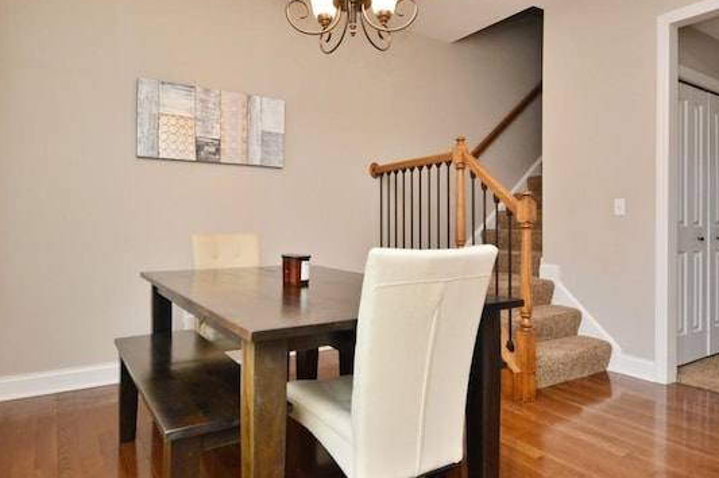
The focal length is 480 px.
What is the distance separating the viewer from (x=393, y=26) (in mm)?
3971

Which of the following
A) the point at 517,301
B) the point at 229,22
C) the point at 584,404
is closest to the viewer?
the point at 517,301

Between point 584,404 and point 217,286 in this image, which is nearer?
point 217,286

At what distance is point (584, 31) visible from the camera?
3.44m

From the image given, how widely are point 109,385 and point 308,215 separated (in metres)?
1.70

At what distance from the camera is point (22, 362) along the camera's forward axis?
271 centimetres

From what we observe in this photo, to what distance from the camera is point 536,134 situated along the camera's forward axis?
510 cm

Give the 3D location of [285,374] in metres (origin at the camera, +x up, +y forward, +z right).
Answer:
(-0.35, 1.25, -0.19)

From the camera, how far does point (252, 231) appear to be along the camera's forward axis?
338 cm

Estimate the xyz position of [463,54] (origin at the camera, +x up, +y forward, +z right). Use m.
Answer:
(1.75, 4.48, 0.98)

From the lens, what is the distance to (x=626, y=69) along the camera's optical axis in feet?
10.5

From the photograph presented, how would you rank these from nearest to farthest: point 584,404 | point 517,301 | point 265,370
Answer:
point 265,370 < point 517,301 < point 584,404

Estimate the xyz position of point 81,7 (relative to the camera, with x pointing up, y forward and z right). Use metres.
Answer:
(1.37, 2.79, -1.64)

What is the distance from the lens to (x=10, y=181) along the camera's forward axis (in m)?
2.63

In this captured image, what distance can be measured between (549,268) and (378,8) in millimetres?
2404

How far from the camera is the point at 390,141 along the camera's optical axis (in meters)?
4.05

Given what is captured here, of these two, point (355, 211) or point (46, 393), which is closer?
point (46, 393)

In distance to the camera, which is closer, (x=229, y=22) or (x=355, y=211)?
(x=229, y=22)

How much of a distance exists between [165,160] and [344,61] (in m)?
1.61

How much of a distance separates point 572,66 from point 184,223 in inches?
118

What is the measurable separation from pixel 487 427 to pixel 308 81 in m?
2.83

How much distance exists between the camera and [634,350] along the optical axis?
3.16 meters

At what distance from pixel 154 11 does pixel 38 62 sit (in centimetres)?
75
